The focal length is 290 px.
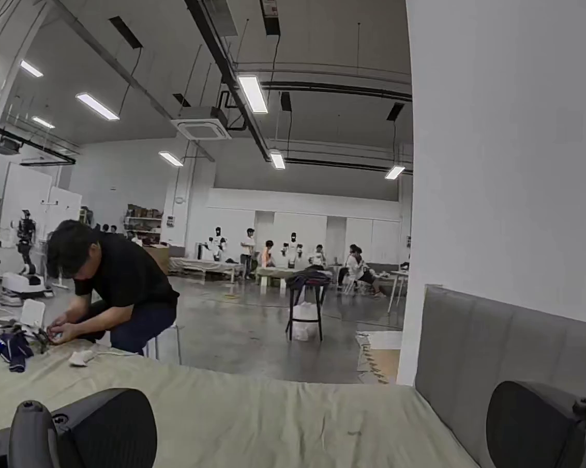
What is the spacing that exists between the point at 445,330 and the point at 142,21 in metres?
7.12

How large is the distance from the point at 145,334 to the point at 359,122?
29.633 ft

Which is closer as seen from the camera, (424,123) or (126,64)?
(424,123)

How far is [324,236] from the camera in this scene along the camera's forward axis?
8.66 metres

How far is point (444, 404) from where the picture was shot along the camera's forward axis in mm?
667

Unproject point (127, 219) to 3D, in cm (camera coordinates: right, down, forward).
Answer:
(-552.3, -49.9, 887.9)

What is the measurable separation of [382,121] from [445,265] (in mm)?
8770

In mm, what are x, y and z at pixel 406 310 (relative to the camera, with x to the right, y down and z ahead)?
(584, 395, 1409)

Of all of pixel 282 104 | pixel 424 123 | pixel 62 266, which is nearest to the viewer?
pixel 62 266

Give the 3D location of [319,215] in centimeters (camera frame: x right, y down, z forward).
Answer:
(80.3, -57.0, 880.6)

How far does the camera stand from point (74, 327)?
3.237 feet

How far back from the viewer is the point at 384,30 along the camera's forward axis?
4795mm

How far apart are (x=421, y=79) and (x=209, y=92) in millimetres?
7732

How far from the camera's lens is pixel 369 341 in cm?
304.5

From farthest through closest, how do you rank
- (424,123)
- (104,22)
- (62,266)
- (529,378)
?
(104,22), (424,123), (62,266), (529,378)

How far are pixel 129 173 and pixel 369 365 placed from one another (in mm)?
9895

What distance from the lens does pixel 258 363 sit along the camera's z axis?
2.38m

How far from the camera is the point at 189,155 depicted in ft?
30.34

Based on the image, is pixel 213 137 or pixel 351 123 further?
pixel 351 123

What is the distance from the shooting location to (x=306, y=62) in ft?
20.21

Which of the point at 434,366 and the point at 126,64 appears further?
the point at 126,64

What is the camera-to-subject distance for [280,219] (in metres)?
8.78

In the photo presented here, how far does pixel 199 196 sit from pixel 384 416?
29.698ft
